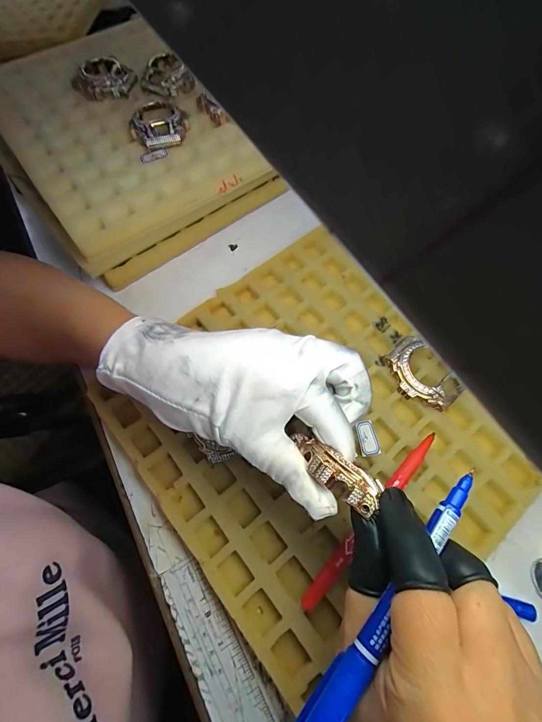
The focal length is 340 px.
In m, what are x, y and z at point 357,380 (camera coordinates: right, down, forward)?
(0.045, 0.010, 0.179)

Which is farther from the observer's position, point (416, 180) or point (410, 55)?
point (416, 180)

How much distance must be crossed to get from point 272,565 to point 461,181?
518 millimetres

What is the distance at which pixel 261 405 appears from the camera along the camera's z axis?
0.16 metres

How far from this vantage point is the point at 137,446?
243mm

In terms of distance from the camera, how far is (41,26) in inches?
15.67

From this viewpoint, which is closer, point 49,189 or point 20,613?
point 20,613

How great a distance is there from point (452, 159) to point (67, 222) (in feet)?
1.48

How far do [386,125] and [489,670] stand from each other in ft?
1.44

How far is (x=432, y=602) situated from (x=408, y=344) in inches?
6.75

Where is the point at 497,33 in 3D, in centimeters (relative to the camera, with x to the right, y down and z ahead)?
(22.5, -32.5, 33.9)

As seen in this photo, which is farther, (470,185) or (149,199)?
(470,185)

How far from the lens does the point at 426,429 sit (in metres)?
0.24

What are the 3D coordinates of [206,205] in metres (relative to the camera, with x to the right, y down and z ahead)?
(-0.057, -0.137, 0.300)

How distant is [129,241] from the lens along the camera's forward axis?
0.28 m

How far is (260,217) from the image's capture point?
0.35 meters

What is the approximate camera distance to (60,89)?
32.5 cm

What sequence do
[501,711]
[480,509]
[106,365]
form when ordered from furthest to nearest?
1. [480,509]
2. [106,365]
3. [501,711]

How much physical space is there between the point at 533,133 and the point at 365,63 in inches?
11.43

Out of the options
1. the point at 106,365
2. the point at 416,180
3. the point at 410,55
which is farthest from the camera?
the point at 416,180

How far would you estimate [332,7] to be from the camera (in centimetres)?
21.2

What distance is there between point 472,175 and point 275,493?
493 millimetres

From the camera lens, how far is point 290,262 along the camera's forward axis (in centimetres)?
31.2
